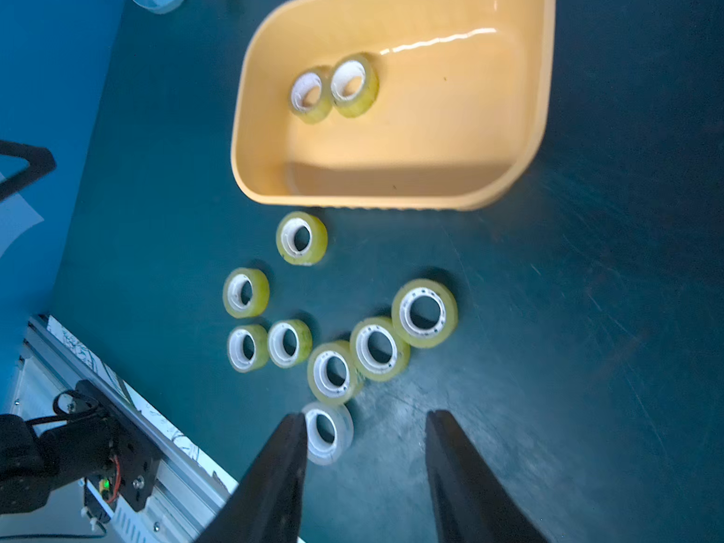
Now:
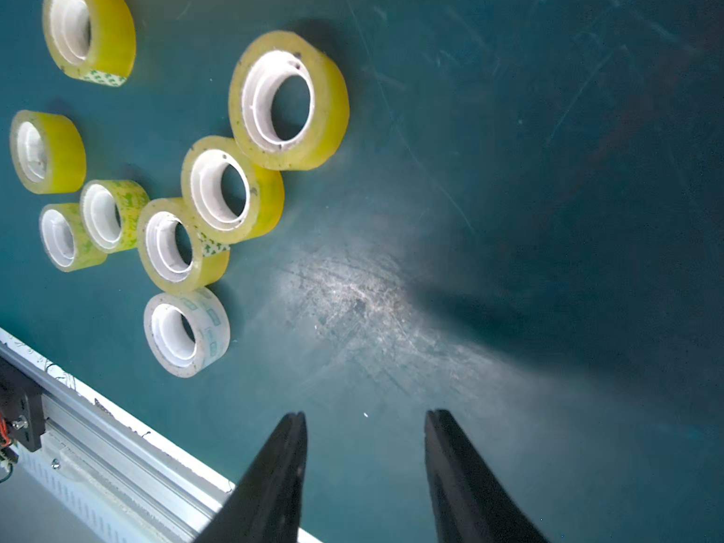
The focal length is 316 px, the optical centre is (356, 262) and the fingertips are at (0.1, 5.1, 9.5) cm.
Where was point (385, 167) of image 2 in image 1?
[476, 355]
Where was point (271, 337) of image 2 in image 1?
[385, 444]
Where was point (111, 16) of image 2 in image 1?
[320, 237]
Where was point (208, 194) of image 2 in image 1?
[364, 347]
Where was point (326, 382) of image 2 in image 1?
[422, 485]
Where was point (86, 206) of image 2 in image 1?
[273, 334]
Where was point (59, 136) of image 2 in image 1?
[261, 287]
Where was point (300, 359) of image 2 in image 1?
[405, 464]
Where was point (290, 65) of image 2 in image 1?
[431, 294]
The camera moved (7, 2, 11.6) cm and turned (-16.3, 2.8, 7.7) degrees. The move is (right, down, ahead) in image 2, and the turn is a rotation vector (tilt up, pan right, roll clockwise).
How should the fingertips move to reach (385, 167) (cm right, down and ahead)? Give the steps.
In image 1: (476, 355)
Lens distortion: small, but non-square pixels can throw off triangulation
Depth by eye ~ 13.1 cm
Right of the camera ~ 1.2 cm
Down from the camera ~ -3.7 cm
Offset = (right, down, depth) - fingertips = (1.2, -3.7, 13.1) - (0.1, 5.1, 9.5) = (1.1, -8.8, 3.6) cm
Between the fingers? no
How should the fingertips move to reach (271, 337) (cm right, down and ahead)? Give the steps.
In image 1: (385, 444)
Lens distortion: small
With the camera's turn undone = (385, 444) rotated by (16.3, -2.8, -7.7) degrees = (383, 335)
Parallax in x = 383 - 271 = 112 px
Pixels from centre = 383 - 356 = 27 px
Depth = (focal length * move right - pixels from centre * move ahead) / parallax = (316 * 7 - 27 * 11.6) / 112 = (2212 - 313.2) / 112 = 1898.8 / 112 = 17.0 cm
Right of the camera ~ -4.6 cm
Down from the camera ~ 3.8 cm
Offset = (right, down, depth) - fingertips = (-4.6, 3.8, 17.0) - (0.1, 5.1, 9.5) = (-4.7, -1.3, 7.5) cm
Between the fingers? no
